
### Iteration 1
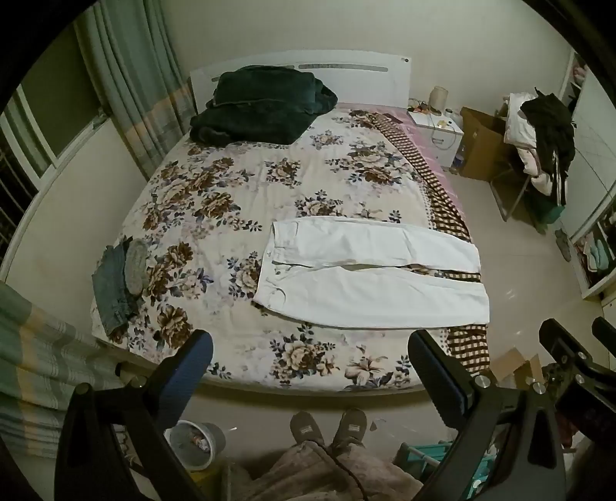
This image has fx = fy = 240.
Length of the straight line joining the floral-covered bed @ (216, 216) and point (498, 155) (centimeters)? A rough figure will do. About 227 cm

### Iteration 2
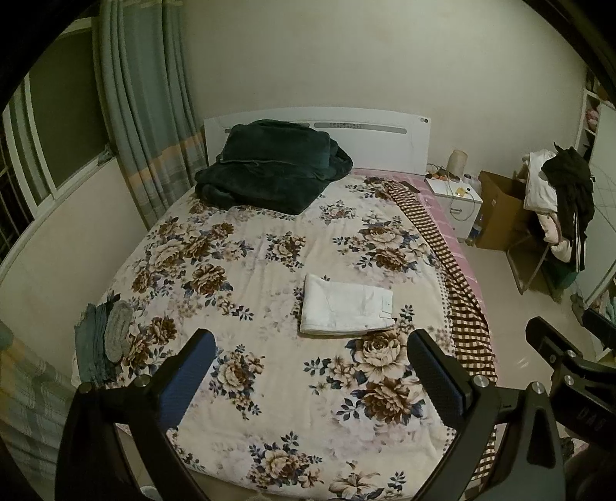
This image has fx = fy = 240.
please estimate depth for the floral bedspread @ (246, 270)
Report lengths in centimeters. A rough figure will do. About 95 cm
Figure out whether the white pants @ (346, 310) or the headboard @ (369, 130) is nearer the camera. The white pants
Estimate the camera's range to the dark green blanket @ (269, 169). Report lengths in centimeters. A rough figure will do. About 127 cm
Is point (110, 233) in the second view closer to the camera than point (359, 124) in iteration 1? Yes
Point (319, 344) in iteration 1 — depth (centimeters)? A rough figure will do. About 72 cm
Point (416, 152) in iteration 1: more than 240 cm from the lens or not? No
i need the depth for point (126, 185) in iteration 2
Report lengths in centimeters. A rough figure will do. About 111 cm
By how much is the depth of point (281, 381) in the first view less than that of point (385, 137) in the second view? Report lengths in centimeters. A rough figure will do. 83 cm
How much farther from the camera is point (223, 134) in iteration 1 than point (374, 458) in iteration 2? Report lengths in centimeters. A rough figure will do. 73 cm
